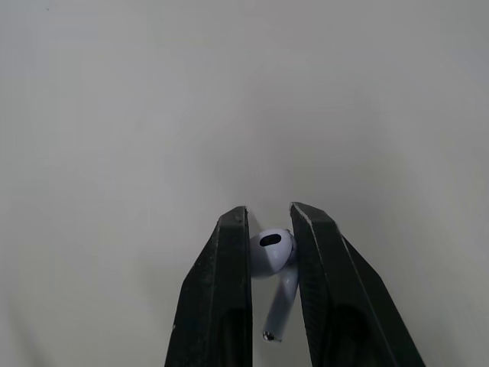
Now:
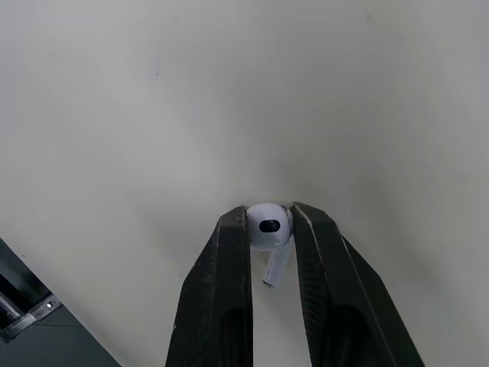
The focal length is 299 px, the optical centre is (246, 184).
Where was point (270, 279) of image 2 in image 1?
moved
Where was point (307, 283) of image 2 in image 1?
on the gripper
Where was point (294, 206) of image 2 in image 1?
on the gripper
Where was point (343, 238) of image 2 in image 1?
on the gripper
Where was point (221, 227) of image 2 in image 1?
on the gripper
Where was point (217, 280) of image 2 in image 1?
on the gripper
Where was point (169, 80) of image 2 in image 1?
hidden
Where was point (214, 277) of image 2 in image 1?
on the gripper
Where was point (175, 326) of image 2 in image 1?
on the gripper
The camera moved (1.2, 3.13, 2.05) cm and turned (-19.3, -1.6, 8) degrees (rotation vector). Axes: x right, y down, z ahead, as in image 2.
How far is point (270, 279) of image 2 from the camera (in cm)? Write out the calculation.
In image 1: it moved, so can't triangulate
Estimated depth ≈ 10.7 cm
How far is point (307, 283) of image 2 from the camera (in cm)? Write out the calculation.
In image 1: it moves with the camera, so can't triangulate
Estimated depth ≈ 7.5 cm
